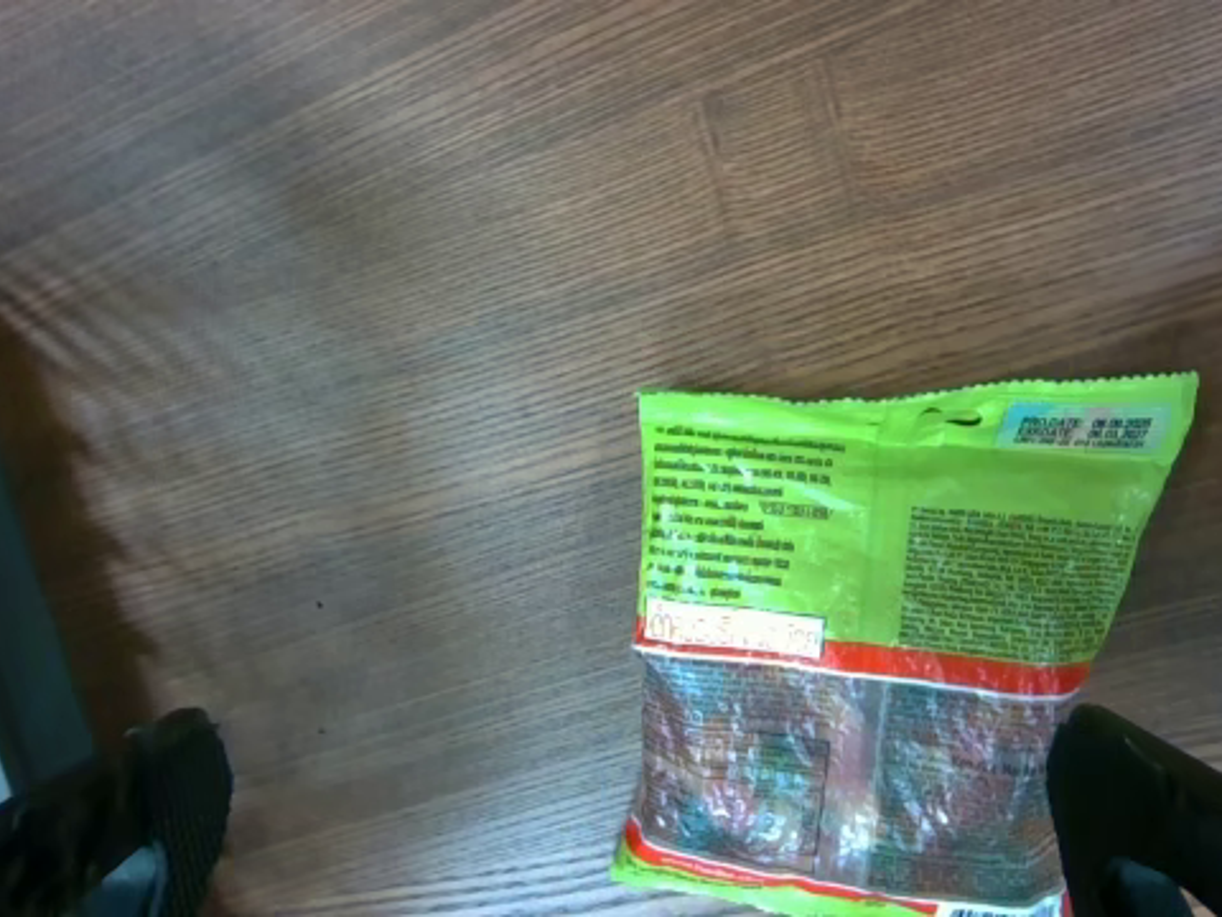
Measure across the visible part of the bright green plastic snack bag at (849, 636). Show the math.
Real size ~ 12.3 cm
Edge pixels: (638, 625), (1095, 650)
Size in pixels = sqrt((1095 - 638)**2 + (650 - 625)**2) = 458 px
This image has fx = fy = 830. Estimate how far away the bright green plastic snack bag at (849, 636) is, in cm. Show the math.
Distance = focal length * real size / size in pixels = 830 * 12.3 / 458 = 22.3 cm
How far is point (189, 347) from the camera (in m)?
0.272
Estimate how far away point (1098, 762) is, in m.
0.085
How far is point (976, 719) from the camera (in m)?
0.220
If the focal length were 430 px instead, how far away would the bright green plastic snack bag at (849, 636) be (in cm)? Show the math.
Distance = focal length * real size / size in pixels = 430 * 12.3 / 458 = 11.5 cm
